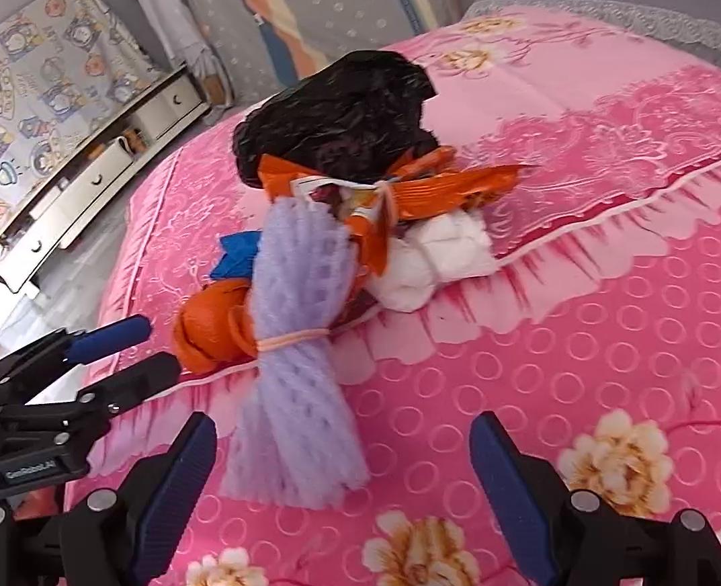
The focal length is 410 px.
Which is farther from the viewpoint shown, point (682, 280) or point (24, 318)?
point (24, 318)

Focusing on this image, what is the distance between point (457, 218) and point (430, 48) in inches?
16.33

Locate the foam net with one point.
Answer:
(298, 369)

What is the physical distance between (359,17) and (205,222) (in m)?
1.891

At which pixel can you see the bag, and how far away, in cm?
[338, 120], 20.6 cm

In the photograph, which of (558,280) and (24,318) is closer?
(558,280)

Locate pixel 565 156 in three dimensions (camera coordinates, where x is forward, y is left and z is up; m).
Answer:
(0.260, -0.148, 0.099)

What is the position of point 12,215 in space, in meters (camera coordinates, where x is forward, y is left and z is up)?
(1.818, 2.106, 0.501)

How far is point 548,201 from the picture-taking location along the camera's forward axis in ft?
0.787

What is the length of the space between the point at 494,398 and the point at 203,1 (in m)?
2.791

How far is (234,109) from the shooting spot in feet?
8.324

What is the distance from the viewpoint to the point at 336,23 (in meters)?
1.808

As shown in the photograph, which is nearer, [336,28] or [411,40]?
[411,40]

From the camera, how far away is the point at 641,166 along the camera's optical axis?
22.8cm

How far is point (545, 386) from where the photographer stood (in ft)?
0.533

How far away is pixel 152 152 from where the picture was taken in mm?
2430

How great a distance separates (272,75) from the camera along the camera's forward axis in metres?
2.279

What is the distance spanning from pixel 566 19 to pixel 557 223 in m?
0.453

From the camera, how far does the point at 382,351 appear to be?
20.6 cm
